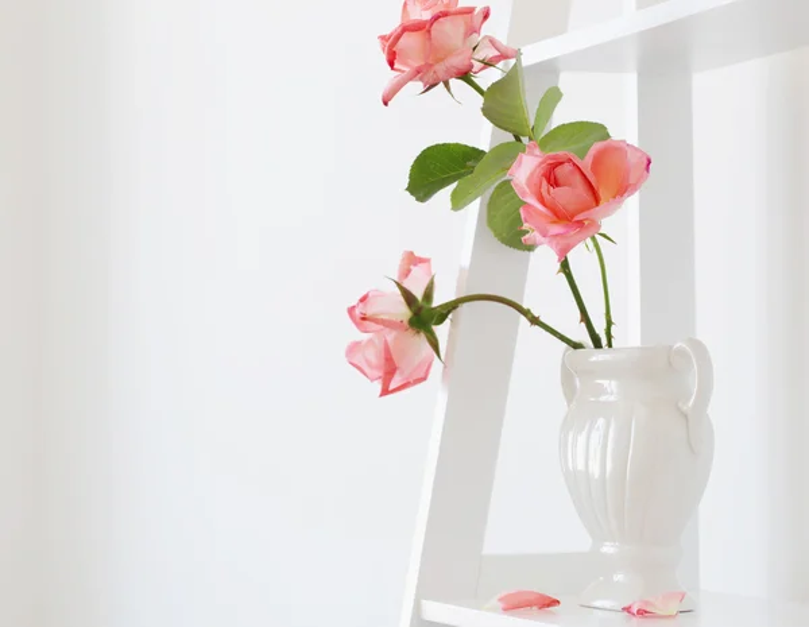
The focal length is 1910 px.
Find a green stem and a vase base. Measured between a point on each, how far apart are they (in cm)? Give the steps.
Green stem: at (515, 308), depth ≈ 120.7 cm
Vase base: at (631, 591), depth ≈ 116.8 cm
Gap across the image ≈ 18.6 cm
Depth gap = 120.7 - 116.8 = 3.9 cm
Straight-line distance = √(gap across the image² + depth gap²) = √(18.6² + 3.9²) = 19.0 cm
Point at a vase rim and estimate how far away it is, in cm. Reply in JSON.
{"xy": [619, 356], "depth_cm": 117.2}
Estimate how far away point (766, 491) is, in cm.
133.0
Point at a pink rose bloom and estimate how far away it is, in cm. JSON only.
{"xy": [393, 332], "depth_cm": 118.6}
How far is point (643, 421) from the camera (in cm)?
115.7
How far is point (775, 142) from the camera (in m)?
1.33
